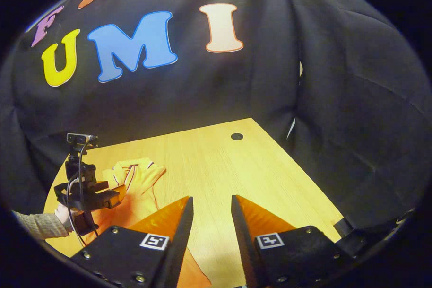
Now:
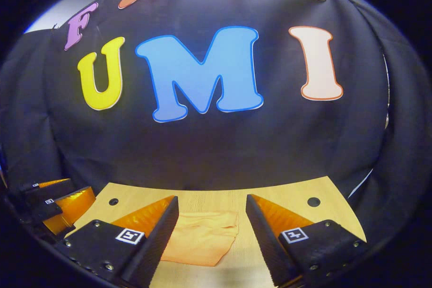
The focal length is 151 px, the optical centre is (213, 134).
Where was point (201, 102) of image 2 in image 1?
[132, 64]
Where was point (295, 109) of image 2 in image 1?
[203, 61]
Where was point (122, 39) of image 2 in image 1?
[78, 30]
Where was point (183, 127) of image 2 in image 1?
[120, 83]
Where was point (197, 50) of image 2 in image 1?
[129, 31]
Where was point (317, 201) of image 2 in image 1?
[240, 136]
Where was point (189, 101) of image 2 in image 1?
[123, 64]
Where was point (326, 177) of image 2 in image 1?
[249, 118]
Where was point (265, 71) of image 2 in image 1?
[176, 37]
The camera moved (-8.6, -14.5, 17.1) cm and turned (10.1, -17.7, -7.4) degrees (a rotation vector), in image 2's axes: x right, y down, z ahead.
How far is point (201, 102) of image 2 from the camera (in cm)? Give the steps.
Match in image 1: (132, 64)
Lens distortion: too large to triangulate
Depth by eye ≈ 44.6 cm
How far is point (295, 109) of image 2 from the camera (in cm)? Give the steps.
Match in image 1: (203, 61)
Lens distortion: too large to triangulate
Depth by eye ≈ 42.7 cm
